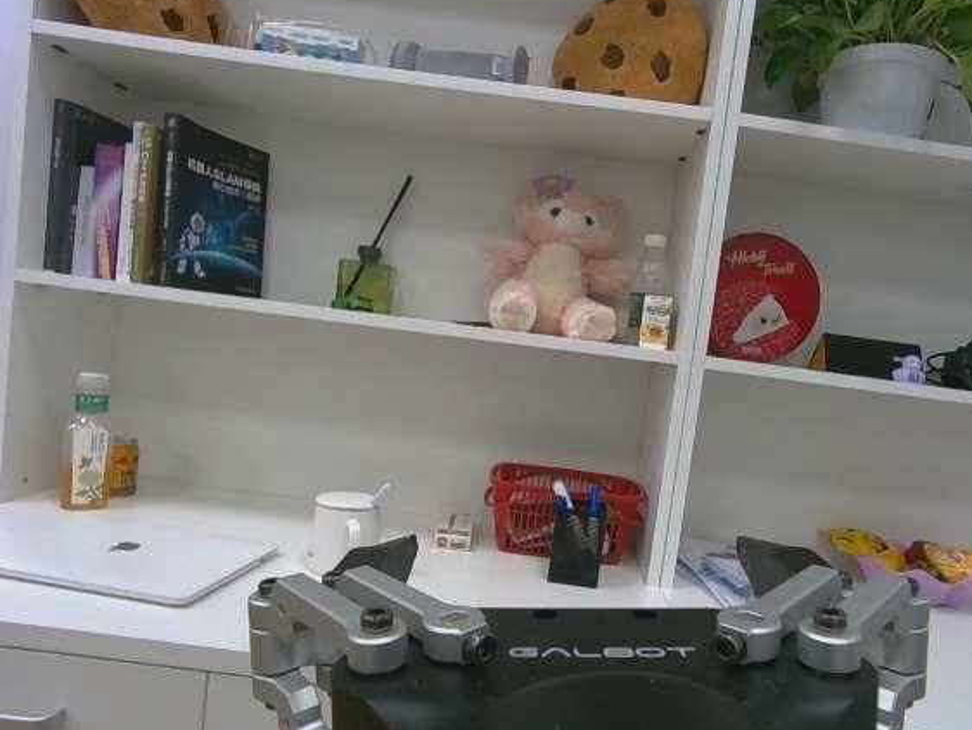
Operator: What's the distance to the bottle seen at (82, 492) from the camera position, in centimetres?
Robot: about 98.9 cm
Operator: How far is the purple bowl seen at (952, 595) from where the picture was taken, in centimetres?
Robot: about 103.3 cm
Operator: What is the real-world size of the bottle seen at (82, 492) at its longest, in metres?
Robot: about 0.205 m
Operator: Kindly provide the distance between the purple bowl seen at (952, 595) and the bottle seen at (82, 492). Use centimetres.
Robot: about 132.3 cm
